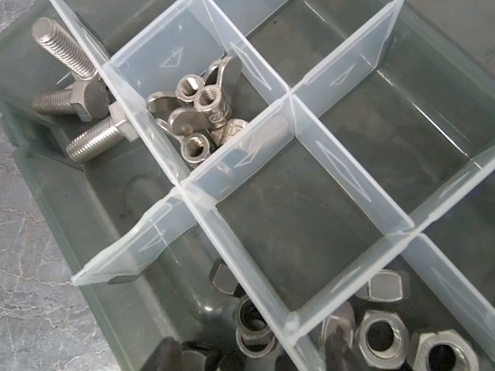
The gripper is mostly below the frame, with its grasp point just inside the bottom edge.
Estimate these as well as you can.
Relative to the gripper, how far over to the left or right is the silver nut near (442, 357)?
right: 9.0 centimeters
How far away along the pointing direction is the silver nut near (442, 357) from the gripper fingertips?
approx. 3.2 centimeters
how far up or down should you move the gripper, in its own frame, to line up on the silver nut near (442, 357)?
down: 4.2 centimeters
